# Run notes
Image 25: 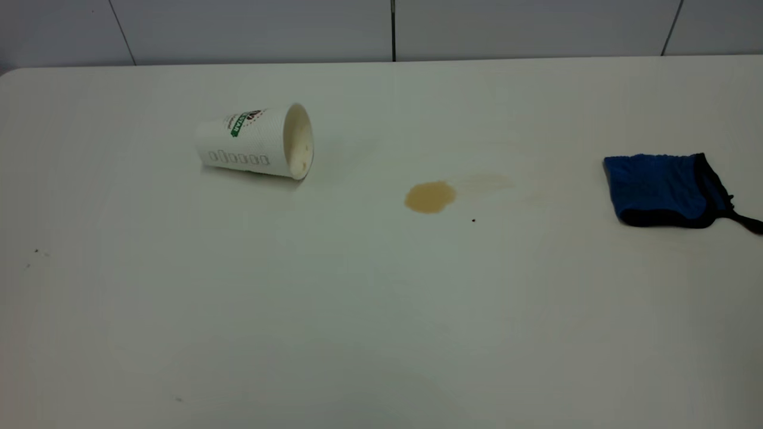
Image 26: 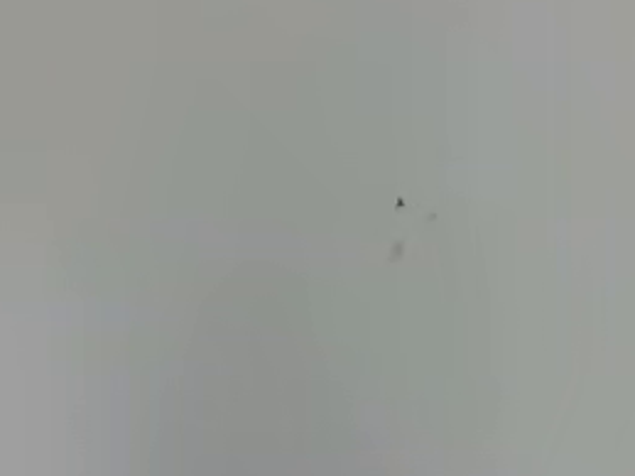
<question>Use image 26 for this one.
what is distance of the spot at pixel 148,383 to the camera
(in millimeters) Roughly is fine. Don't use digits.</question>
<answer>Five hundred sixty-five millimetres</answer>
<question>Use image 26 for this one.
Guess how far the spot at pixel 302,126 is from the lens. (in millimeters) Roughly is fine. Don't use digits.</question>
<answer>Six hundred seventeen millimetres</answer>
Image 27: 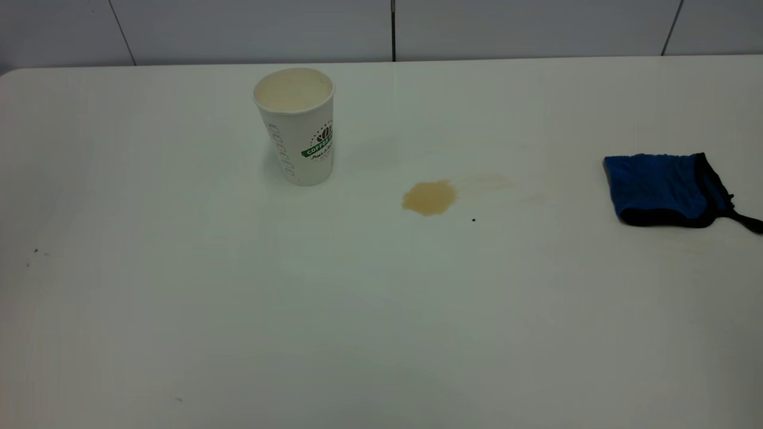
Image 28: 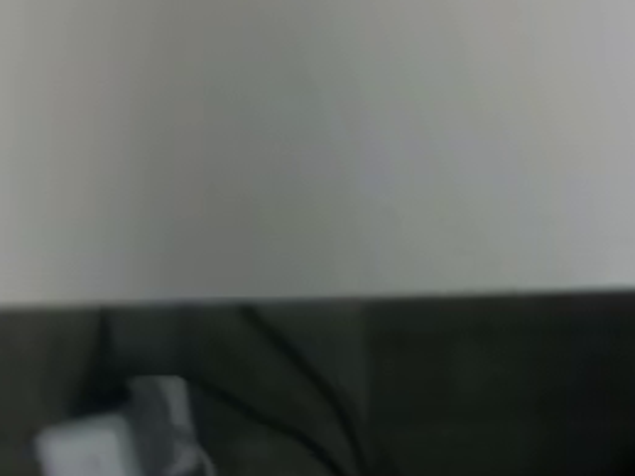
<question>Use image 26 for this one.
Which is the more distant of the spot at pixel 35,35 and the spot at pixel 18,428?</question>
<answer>The spot at pixel 35,35</answer>
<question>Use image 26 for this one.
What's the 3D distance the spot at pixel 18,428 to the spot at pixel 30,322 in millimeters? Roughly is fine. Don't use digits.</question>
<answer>Forty-four millimetres</answer>
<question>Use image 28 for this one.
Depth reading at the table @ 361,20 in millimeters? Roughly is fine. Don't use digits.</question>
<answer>Four hundred eighty-two millimetres</answer>
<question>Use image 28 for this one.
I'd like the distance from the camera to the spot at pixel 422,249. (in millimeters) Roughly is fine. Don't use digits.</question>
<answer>Four hundred eighty-five millimetres</answer>
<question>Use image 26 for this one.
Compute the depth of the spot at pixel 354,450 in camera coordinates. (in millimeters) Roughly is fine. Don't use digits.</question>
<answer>Five hundred forty-four millimetres</answer>
